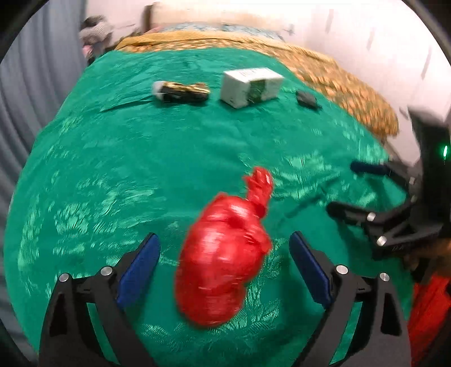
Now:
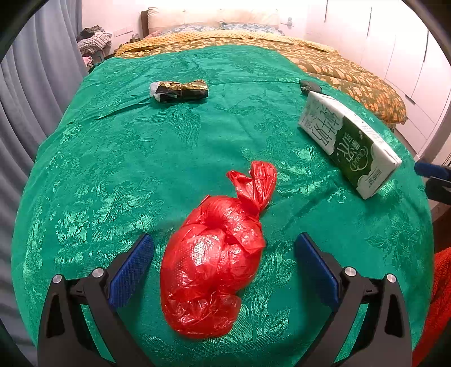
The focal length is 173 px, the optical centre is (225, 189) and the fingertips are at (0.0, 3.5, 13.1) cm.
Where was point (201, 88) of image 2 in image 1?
[203, 91]
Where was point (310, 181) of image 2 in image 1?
[300, 187]
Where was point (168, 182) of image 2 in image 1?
[171, 180]
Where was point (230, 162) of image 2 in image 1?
[228, 165]
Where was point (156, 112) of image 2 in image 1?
[158, 111]
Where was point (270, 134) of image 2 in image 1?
[266, 142]
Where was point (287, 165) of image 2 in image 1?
[281, 171]
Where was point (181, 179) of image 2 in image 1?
[183, 178]
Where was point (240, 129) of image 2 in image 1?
[238, 134]
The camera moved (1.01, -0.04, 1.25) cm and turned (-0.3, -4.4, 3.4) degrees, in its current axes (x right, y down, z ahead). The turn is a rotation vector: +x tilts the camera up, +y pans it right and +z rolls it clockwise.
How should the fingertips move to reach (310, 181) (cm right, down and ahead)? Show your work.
In image 1: (300, 187)
Lens distortion: small
With the camera's turn undone = (300, 187) rotated by (0.3, 4.4, -3.4) degrees = (316, 181)
Parallax in x = 316 - 310 = 6 px, too small to triangulate
Depth by eye ≈ 13.8 cm
Right of the camera ≈ 7.4 cm
Down from the camera ≈ -0.7 cm
From the fingertips = (right, down, depth) - fingertips = (7.4, -0.7, 13.8) - (0.0, 3.5, 13.1) = (7.4, -4.2, 0.7) cm
Between the fingers? no
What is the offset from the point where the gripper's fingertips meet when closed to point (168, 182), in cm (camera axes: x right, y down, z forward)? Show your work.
In image 1: (171, 180)
Lens distortion: small
With the camera's turn undone = (171, 180) rotated by (0.3, 4.4, -3.4) degrees = (185, 182)
Parallax in x = 185 - 168 = 17 px
Pixels from centre = 185 - 225 = -40 px
Depth = (focal length × move right - pixels from centre × move ahead) / parallax = (173 × 1.01 - (-40) × 1.25) / 17 = (174.73 - (-50)) / 17 = 224.73 / 17 = 13.2 cm
Right of the camera ≈ -4.5 cm
Down from the camera ≈ -0.5 cm
From the fingertips = (right, down, depth) - fingertips = (-4.5, -0.5, 13.2) - (0.0, 3.5, 13.1) = (-4.5, -4.0, 0.1) cm
Between the fingers? no
